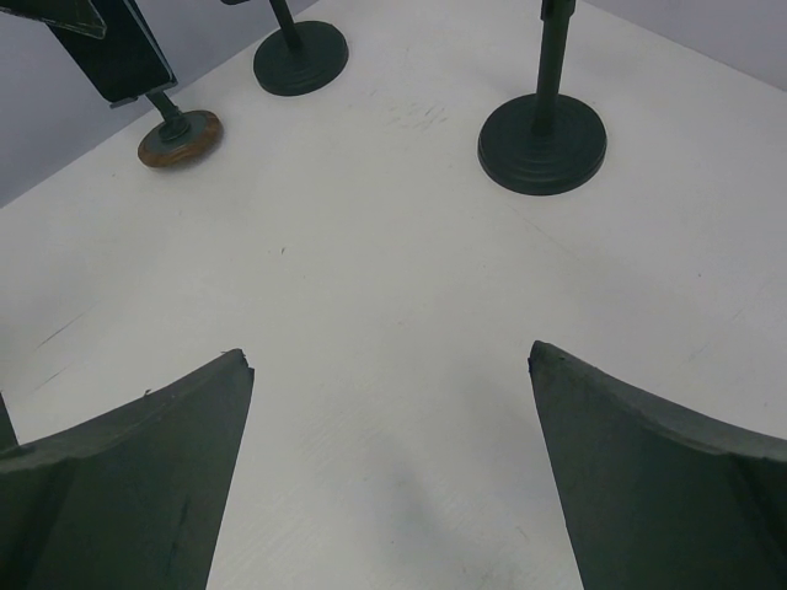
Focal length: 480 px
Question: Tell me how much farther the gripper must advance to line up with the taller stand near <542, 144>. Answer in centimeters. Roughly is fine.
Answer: 29cm

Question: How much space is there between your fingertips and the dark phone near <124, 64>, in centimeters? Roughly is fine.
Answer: 44cm

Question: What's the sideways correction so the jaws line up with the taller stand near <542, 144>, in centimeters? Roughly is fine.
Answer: 13cm to the right

